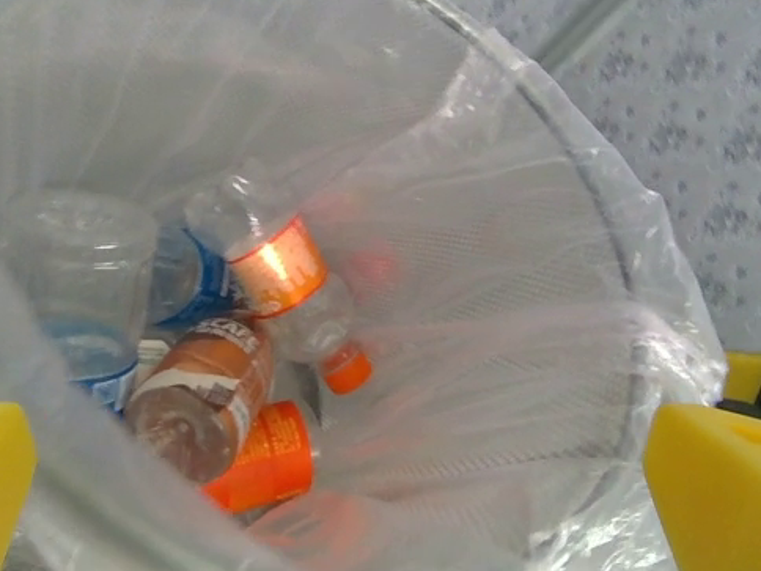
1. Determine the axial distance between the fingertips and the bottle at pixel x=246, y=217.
It's 24.8 centimetres.
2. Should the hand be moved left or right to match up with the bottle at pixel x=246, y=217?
Going by the photo, left.
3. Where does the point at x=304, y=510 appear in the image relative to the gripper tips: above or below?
In the image, the point at x=304, y=510 is below the gripper tips.
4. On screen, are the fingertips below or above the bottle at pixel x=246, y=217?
The fingertips appear below the bottle at pixel x=246, y=217 in the image.
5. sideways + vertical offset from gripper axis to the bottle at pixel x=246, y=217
You'd move 5.1 centimetres to the left and 8.7 centimetres down.
